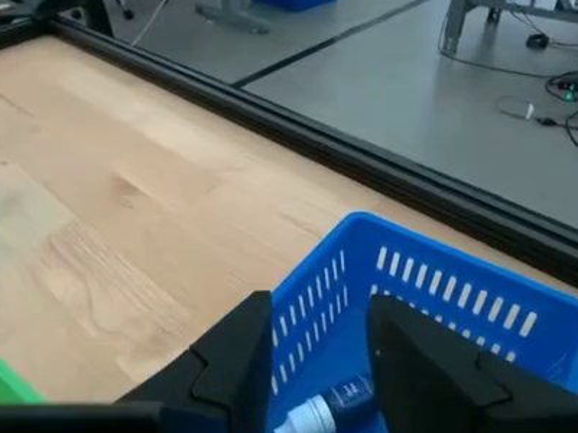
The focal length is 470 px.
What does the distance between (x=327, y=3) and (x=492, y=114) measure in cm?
166.3

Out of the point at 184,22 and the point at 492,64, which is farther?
the point at 184,22

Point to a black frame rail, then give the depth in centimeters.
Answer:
[285,120], 39.1 centimeters

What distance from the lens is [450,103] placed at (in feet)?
7.124

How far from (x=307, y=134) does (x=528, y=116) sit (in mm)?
2016

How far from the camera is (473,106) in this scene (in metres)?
2.153

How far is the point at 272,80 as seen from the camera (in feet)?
7.895

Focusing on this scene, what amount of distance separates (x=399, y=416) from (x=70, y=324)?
22.4cm

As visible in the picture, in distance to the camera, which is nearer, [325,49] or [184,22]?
[325,49]

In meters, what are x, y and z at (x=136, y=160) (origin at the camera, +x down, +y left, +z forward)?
(-0.045, 0.124, 0.378)

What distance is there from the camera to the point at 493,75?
237.2 centimetres

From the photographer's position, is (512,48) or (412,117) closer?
(412,117)

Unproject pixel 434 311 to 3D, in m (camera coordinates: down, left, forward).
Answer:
(0.046, -0.071, 0.230)

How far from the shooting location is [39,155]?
0.388 metres

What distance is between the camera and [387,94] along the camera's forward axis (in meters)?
2.262

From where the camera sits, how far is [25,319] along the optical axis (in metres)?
0.259

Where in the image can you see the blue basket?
(429,306)

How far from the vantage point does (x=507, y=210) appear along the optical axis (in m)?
0.294

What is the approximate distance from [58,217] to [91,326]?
10.9 centimetres
